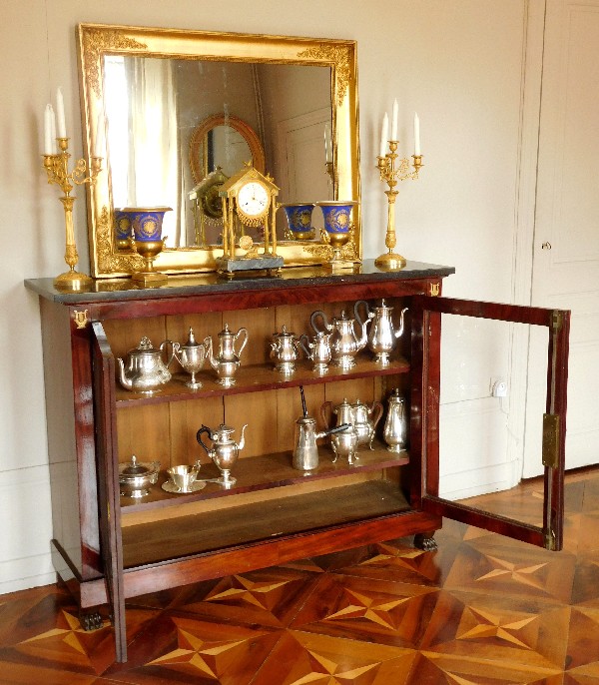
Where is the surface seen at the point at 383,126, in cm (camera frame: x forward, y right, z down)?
(336, 33, -86)

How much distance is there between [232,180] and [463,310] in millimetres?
979

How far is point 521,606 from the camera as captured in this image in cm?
302

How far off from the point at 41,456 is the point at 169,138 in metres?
1.28

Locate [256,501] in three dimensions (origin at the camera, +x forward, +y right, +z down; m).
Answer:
(3.46, -0.18, 0.65)

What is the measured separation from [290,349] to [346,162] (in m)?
0.85

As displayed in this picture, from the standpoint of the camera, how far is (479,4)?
3.71 meters

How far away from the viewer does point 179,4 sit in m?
3.12

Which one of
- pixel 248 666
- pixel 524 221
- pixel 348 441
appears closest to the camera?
pixel 248 666

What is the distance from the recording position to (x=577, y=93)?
13.2 feet

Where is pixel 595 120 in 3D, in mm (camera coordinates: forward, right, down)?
(4117, 1435, -1077)

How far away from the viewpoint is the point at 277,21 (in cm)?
330

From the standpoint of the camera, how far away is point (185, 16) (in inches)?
123

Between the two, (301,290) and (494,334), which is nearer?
(301,290)

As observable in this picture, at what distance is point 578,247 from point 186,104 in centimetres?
211

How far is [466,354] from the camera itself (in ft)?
12.9

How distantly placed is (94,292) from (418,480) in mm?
1523

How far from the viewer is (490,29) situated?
3750mm

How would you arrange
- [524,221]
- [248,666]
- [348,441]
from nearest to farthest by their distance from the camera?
[248,666] → [348,441] → [524,221]

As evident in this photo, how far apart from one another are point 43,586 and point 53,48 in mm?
1976

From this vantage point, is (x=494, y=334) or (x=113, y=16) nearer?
(x=113, y=16)

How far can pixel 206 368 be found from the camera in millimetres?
3270

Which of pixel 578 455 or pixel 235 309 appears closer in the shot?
pixel 235 309
